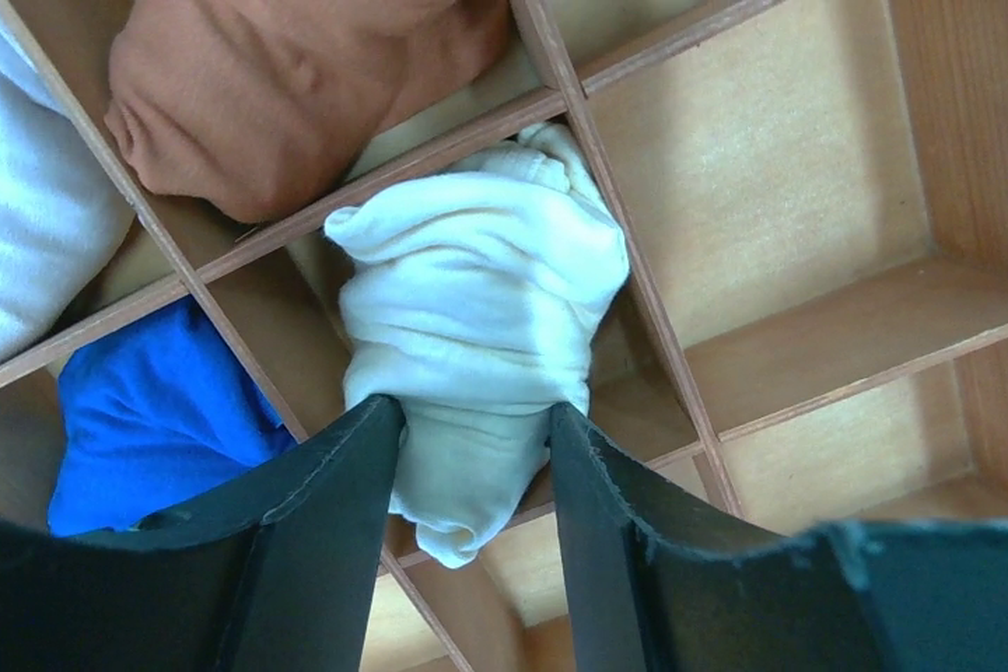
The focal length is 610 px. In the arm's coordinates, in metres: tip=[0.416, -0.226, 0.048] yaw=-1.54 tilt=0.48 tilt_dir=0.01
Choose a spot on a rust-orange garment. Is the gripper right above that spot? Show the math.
Rust-orange garment: at (261, 84)
Spot straight below the gripper: (470, 412)
Offset right in the image ≈ -0.040 m
Offset up in the image ≈ 0.074 m
Image right, in the arm's axes = (cos(yaw), sin(yaw)) = (cos(-1.54), sin(-1.54)) = (0.031, -1.000)
Image up, in the arm's axes = (-sin(yaw), cos(yaw)) = (1.000, 0.031)
Move = offset right × image right + offset up × image up = -0.040 × (0.031, -1.000) + 0.074 × (1.000, 0.031) = (0.073, 0.042) m
Goal = tip + move = (0.416, -0.226) + (0.073, 0.042) = (0.489, -0.184) m
Length of the move = √(0.073² + 0.042²) = 0.084 m
Lined up (within 0.02 m)? 0.084 ≥ 0.02, so no
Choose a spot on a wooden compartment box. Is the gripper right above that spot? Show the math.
Wooden compartment box: at (833, 140)
Spot straight below the gripper: (470, 412)
Offset right in the image ≈ 0.096 m
Offset up in the image ≈ 0.062 m
Image right, in the arm's axes = (cos(yaw), sin(yaw)) = (cos(-1.54), sin(-1.54)) = (0.031, -1.000)
Image up, in the arm's axes = (-sin(yaw), cos(yaw)) = (1.000, 0.031)
Move = offset right × image right + offset up × image up = 0.096 × (0.031, -1.000) + 0.062 × (1.000, 0.031) = (0.065, -0.094) m
Goal = tip + move = (0.416, -0.226) + (0.065, -0.094) = (0.481, -0.320) m
Length of the move = √(0.065² + (-0.094)²) = 0.114 m
Lined up (within 0.02 m)? 0.114 ≥ 0.02, so no
